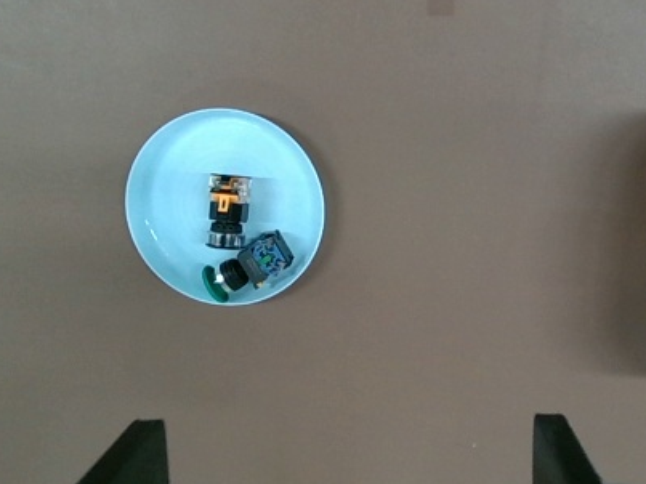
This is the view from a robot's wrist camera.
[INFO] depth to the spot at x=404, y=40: 21.2 in
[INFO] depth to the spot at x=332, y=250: 23.5 in
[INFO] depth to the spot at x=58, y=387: 26.5 in
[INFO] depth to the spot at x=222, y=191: 21.9 in
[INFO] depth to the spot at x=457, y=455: 25.0 in
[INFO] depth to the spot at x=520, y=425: 24.3 in
